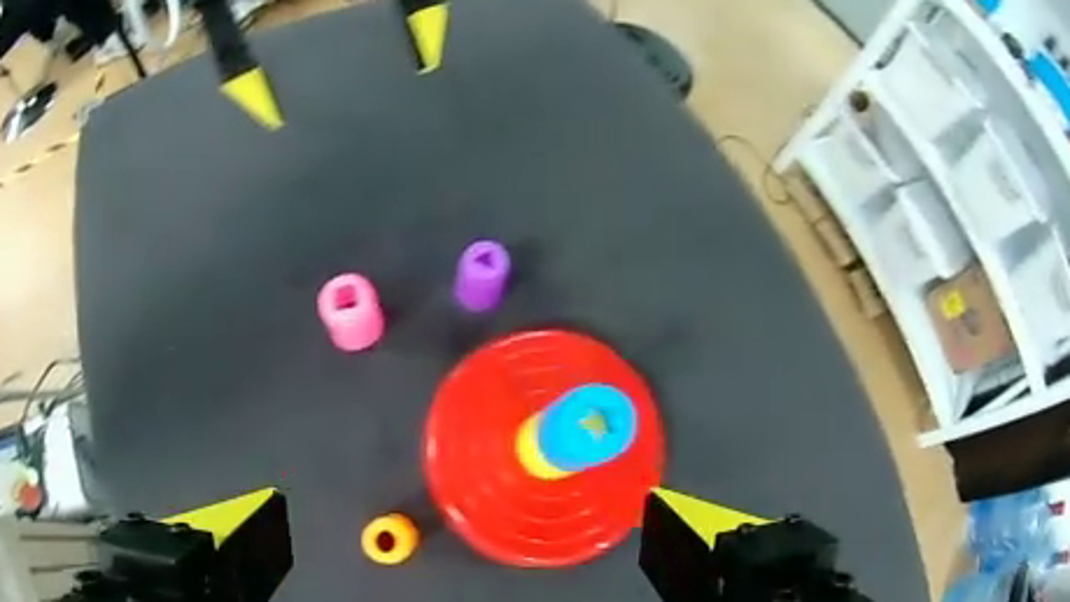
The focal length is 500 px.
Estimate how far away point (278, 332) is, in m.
0.361
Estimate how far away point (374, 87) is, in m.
0.460
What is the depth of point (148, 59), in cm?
143.1
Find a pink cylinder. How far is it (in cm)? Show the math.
Location: (353, 318)
Endpoints: (321, 322), (379, 303)
Span in pixels = sqrt((379 - 321)^2 + (322 - 303)^2) = 61 px
Actual span: about 4.1 cm
Distance from the camera = focal length * actual span / span in pixels = 500 * 4.1 / 61 = 33.6 cm
